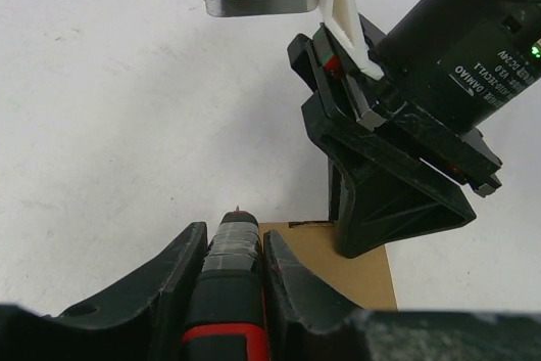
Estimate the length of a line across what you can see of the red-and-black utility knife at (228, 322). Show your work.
Real size ~ 1.7 cm
Opposite edges: (186, 325), (263, 320)
Apparent size = sqrt((263 - 186)**2 + (325 - 320)**2) = 77 px
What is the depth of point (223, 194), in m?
0.306
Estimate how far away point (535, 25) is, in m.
0.132
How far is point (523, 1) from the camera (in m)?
0.129
